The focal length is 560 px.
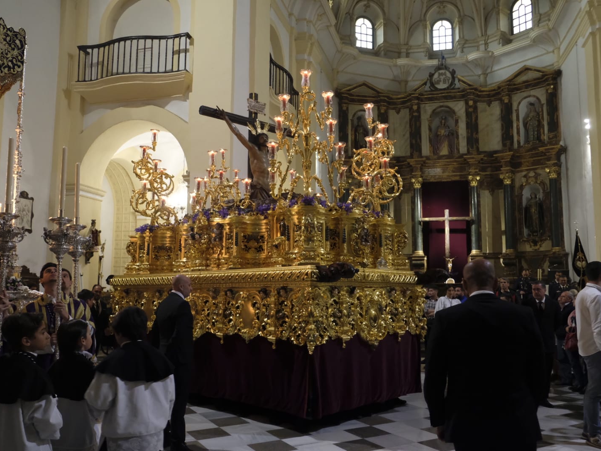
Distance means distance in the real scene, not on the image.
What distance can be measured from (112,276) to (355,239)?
12.2 feet

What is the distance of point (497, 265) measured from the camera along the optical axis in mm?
17528

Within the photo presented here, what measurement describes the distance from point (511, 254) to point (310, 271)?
44.5 feet

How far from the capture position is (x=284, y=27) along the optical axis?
1469cm

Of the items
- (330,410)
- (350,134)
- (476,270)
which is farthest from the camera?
(350,134)

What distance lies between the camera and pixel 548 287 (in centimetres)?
1501

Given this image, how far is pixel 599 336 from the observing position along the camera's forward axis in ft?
15.6

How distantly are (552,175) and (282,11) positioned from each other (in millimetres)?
9330

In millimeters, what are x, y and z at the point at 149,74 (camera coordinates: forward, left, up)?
(10916, 2957, 2952)

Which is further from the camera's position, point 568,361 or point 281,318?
point 568,361

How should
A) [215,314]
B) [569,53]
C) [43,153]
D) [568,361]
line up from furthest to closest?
1. [569,53]
2. [43,153]
3. [568,361]
4. [215,314]

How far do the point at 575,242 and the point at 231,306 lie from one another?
12.2m

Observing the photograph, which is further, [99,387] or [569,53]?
[569,53]

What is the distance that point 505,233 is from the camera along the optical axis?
1753 centimetres

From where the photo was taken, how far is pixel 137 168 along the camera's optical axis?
795 centimetres

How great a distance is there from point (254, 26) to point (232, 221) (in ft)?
20.5

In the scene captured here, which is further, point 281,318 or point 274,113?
point 274,113

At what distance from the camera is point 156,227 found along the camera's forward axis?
292 inches

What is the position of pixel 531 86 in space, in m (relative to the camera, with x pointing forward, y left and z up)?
(17.62, -7.30, 4.39)

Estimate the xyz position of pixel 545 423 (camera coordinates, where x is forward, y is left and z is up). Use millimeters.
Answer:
(5567, -2446, -1976)

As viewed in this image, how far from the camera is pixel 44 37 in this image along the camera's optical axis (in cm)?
1133

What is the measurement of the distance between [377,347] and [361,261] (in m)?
0.92

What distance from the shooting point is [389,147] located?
6.17 metres
